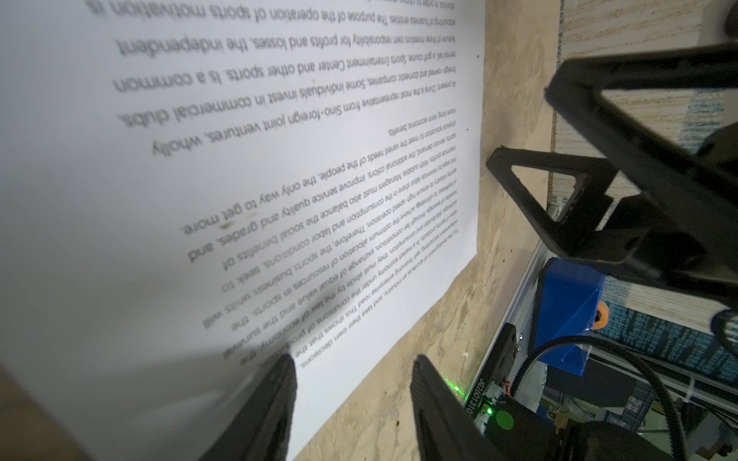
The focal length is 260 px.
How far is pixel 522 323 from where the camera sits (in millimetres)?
361

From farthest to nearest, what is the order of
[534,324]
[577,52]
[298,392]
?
1. [534,324]
2. [577,52]
3. [298,392]

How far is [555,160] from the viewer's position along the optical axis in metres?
0.18

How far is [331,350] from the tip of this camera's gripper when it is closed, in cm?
1.3

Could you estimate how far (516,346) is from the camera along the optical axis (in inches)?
12.75

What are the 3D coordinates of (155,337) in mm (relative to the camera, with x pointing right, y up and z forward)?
(-48, -25, 61)

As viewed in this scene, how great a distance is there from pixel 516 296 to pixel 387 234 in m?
0.28

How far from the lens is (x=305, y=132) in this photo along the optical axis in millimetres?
77

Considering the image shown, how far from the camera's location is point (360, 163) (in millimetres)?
94

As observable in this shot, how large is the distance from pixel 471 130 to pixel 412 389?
0.13m

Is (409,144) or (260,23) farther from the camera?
(409,144)

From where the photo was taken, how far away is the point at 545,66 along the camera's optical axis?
0.25 m

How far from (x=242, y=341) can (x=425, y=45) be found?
0.12 meters

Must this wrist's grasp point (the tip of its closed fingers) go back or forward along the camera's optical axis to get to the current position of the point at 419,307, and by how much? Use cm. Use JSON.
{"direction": "forward", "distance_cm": 5.1}

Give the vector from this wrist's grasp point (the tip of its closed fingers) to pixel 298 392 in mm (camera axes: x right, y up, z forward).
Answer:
(-21, -7, 0)

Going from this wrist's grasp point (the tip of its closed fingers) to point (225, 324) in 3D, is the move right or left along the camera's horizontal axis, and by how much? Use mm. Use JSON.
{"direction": "left", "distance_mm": 36}

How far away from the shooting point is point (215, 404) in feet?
0.24

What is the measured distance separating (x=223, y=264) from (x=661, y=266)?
0.20 metres

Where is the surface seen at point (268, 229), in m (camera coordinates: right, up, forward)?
(-0.026, -0.001, 0.075)

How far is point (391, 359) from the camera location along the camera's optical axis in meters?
0.14

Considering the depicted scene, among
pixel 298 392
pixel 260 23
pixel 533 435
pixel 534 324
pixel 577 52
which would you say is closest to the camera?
pixel 260 23

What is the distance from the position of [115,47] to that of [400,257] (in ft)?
0.36

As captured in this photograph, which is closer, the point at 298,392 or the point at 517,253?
the point at 298,392

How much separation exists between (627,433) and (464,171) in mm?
254

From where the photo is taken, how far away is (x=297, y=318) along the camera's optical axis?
0.09 m

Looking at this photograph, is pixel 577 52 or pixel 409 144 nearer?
pixel 409 144

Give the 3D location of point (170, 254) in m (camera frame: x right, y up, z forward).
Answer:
(-0.044, -0.007, 0.060)
